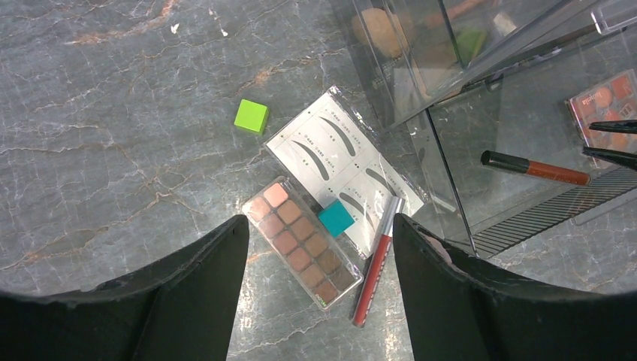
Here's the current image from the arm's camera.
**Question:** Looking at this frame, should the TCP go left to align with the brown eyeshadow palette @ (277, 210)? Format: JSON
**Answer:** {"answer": true}

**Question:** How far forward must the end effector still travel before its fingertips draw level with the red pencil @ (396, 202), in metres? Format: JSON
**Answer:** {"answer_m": 0.107}

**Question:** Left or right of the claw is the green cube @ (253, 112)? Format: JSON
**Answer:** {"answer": "left"}

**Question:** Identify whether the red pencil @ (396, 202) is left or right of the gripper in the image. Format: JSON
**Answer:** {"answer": "right"}

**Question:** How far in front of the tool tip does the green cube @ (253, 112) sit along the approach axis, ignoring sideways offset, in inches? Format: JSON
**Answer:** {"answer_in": 6.1}

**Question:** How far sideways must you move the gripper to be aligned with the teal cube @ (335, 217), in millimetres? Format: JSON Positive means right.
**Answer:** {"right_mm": 13}

